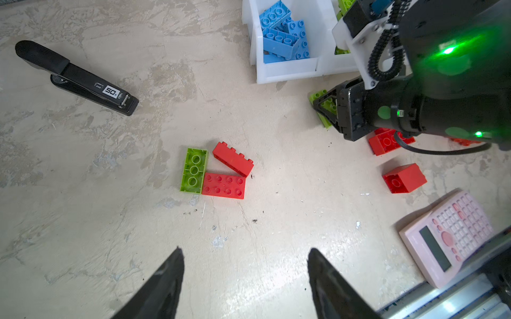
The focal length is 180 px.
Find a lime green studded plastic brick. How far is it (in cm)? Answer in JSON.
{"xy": [196, 161], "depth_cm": 28.1}
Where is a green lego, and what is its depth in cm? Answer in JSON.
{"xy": [329, 105], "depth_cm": 31.2}
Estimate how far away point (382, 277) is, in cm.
27.5
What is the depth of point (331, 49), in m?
0.292
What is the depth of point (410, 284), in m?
0.275
